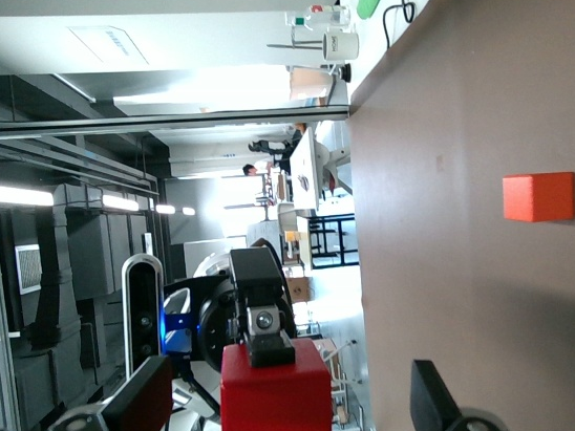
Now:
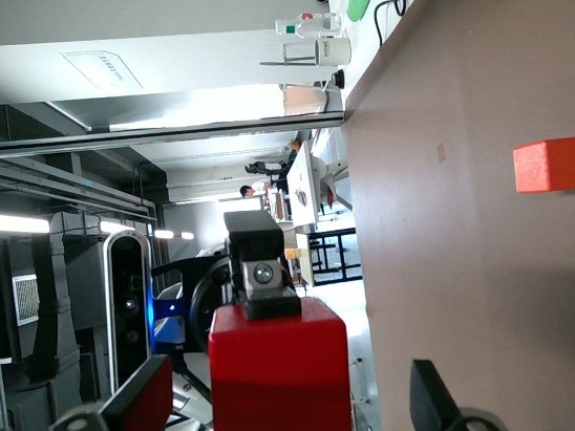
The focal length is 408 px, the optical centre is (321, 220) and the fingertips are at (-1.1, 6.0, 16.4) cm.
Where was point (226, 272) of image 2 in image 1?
[230, 298]
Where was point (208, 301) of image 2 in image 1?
[214, 322]
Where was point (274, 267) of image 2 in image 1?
[273, 315]
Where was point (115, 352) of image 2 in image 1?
[132, 362]
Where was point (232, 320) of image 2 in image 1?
[238, 364]
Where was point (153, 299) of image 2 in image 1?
[165, 314]
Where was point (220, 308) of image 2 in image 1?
[228, 348]
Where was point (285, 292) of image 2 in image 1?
[282, 337]
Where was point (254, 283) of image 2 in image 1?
[256, 329]
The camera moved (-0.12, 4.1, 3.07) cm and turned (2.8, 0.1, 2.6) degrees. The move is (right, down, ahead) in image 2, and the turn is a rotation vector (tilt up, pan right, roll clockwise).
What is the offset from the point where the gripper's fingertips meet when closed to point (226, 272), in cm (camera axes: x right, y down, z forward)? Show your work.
Match in image 1: (230, 298)
Lens distortion: small
With the camera's turn undone = (230, 298) rotated by (-2.8, -0.1, -2.6) degrees = (232, 323)
Parallax in y = 323 - 272 = 51 px
Pixels from centre = 323 - 220 = 103 px
Depth = (focal length * move down - pixels from centre * move ahead) / parallax = (408 * 4.1 - 103 * 3.07) / 51 = (1672.8 - 316.21) / 51 = 1356.59 / 51 = 26.6 cm
Right of the camera = (x - centre x) * depth / focal length = (226 - 321) * 26.6 / 408 = -6.2 cm
Down from the camera = (y - centre y) * depth / focal length = (272 - 220) * 26.6 / 408 = 3.4 cm
From the fingertips = (right, down, depth) - fingertips = (-6.2, 3.4, 26.6) - (-1.1, 6.0, 16.4) = (-5.1, -2.6, 10.2) cm
Would the fingertips close on that exact spot? no
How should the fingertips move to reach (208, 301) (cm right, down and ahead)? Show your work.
Match in image 1: (214, 322)
Lens distortion: small
With the camera's turn undone = (214, 322) rotated by (-2.8, -0.1, -2.6) degrees = (217, 348)
Parallax in y = 348 - 301 = 47 px
Pixels from centre = 348 - 220 = 128 px
Depth = (focal length * move down - pixels from centre * move ahead) / parallax = (408 * 4.1 - 128 * 3.07) / 47 = (1672.8 - 392.96) / 47 = 1279.84 / 47 = 27.2 cm
Right of the camera = (x - centre x) * depth / focal length = (208 - 321) * 27.2 / 408 = -7.5 cm
Down from the camera = (y - centre y) * depth / focal length = (301 - 220) * 27.2 / 408 = 5.4 cm
From the fingertips = (right, down, depth) - fingertips = (-7.5, 5.4, 27.2) - (-1.1, 6.0, 16.4) = (-6.4, -0.6, 10.8) cm
Would the fingertips close on that exact spot? no
